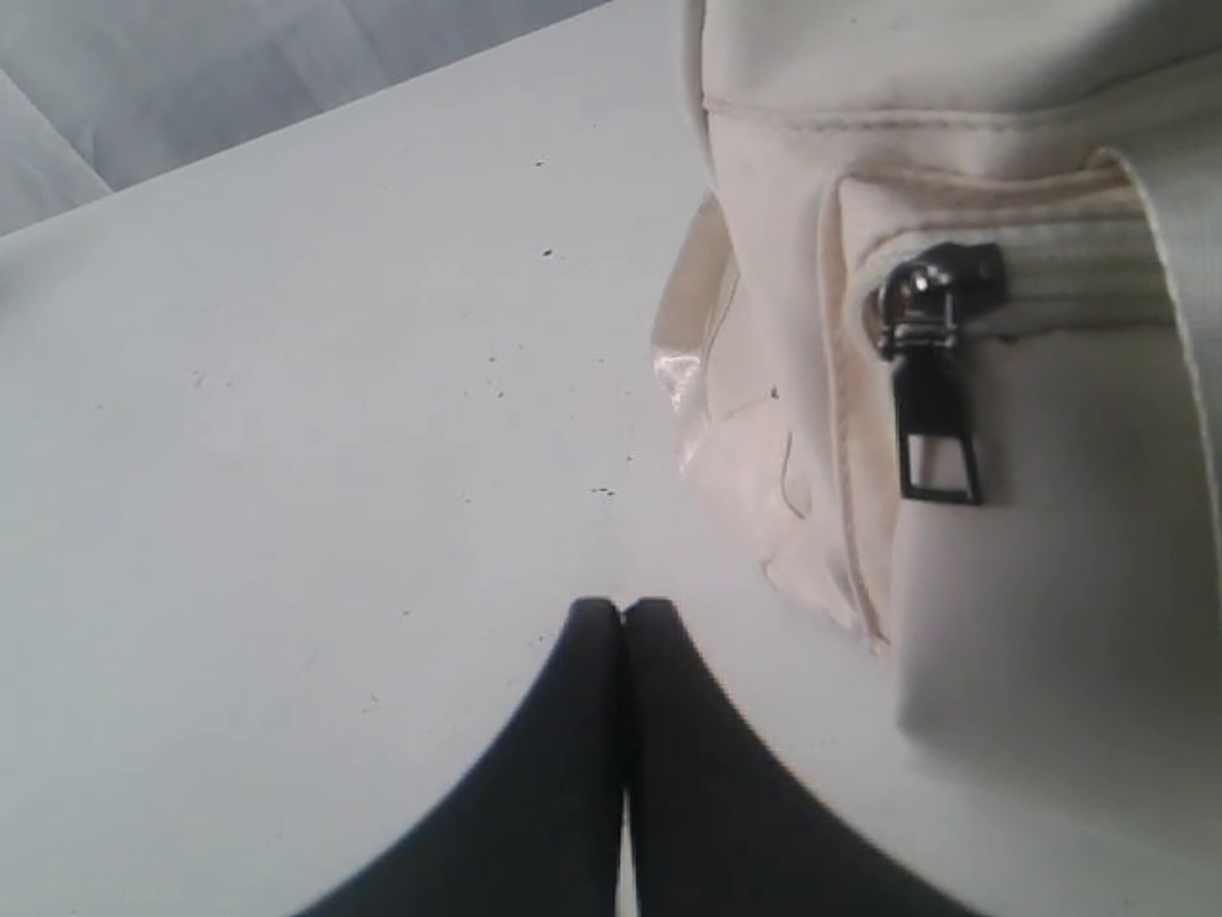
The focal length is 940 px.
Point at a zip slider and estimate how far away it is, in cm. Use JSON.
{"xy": [948, 285], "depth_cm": 10.1}
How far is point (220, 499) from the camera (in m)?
0.348
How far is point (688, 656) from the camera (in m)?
0.097
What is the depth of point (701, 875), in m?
0.063
